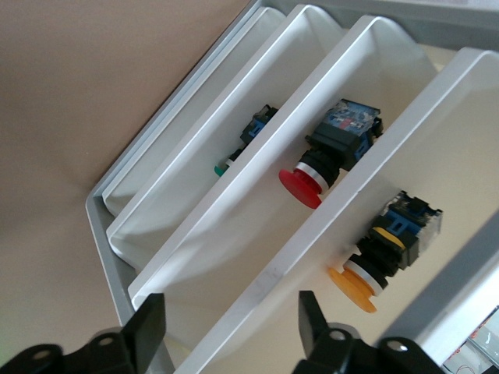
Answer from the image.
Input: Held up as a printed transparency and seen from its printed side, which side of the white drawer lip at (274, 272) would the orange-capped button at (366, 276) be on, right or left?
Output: right
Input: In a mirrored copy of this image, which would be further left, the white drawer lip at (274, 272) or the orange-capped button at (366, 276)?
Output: the orange-capped button
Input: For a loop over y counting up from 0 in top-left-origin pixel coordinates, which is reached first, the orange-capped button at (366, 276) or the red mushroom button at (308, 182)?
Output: the red mushroom button
